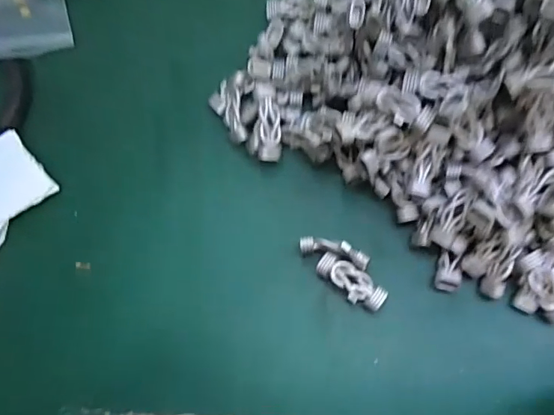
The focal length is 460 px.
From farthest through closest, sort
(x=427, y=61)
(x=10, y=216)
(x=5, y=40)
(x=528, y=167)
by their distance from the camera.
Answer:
(x=5, y=40), (x=10, y=216), (x=427, y=61), (x=528, y=167)

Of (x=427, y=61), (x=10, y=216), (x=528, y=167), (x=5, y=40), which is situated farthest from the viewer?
(x=5, y=40)

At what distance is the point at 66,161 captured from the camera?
324 mm

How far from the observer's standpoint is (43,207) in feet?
1.036

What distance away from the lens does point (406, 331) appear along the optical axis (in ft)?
0.868

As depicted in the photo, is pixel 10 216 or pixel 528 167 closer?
pixel 528 167

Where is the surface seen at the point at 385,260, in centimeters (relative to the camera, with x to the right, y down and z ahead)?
(7.0, 3.4, 28.1)

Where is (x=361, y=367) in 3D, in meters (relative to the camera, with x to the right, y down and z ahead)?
(0.051, 0.096, 0.260)

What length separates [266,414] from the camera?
25.6 centimetres

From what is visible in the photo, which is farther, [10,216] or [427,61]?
[10,216]

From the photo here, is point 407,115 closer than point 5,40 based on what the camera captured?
Yes

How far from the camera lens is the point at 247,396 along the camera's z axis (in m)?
0.262

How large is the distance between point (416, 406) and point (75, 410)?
0.196 metres

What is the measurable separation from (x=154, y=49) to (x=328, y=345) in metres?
0.241

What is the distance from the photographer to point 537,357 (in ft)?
0.818

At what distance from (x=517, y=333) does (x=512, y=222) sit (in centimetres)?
7.1

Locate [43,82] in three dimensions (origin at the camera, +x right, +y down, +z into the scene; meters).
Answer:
(-0.156, -0.083, 0.346)

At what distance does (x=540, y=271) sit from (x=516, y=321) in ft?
0.114

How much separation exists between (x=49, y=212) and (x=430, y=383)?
0.859ft

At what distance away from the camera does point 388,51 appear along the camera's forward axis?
0.943 ft

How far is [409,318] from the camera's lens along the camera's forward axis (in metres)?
0.267

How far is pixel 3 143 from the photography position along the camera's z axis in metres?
0.325

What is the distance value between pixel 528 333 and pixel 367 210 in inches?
4.94
